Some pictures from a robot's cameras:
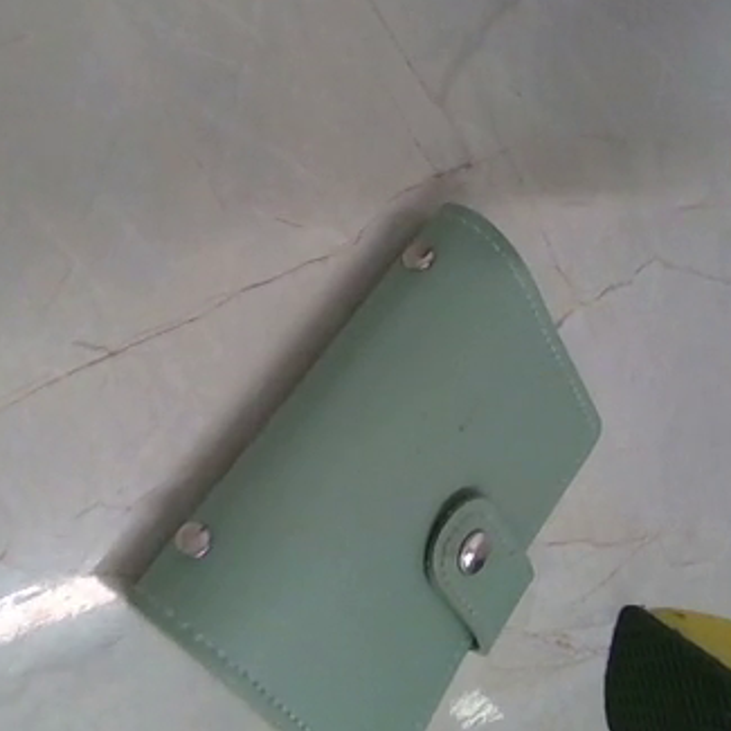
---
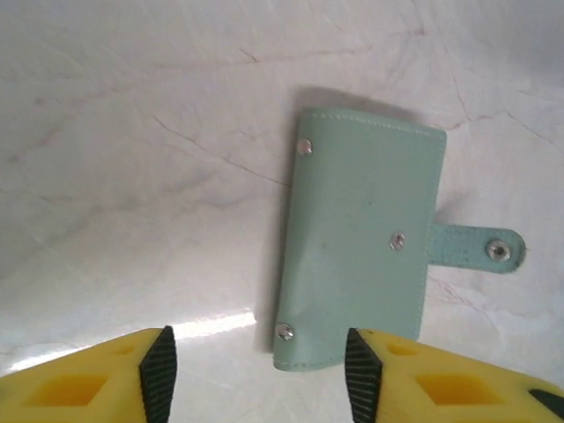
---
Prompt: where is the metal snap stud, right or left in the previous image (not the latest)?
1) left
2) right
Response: 1) left

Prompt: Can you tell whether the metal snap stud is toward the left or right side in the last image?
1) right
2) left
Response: 1) right

